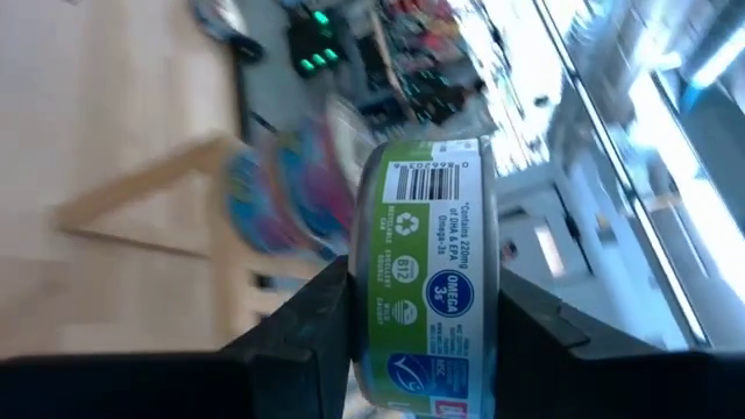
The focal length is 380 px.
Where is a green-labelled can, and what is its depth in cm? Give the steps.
Location: (430, 234)
Endpoints: (347, 278), (497, 278)
Apparent size = 497 - 347 = 150 px
Physical size ≈ 3.3 cm
Distance = focal length × physical size / apparent size = 380 × 3.3 / 150 = 8.4 cm
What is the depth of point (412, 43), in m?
3.654
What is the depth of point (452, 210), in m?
0.084
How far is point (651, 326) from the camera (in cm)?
342.7
